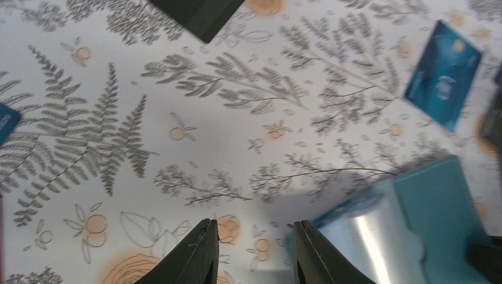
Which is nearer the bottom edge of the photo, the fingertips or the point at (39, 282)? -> the point at (39, 282)
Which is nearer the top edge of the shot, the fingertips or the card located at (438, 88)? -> the card located at (438, 88)
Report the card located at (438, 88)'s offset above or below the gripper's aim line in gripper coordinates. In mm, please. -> up 23
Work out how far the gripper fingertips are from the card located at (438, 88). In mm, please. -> 204
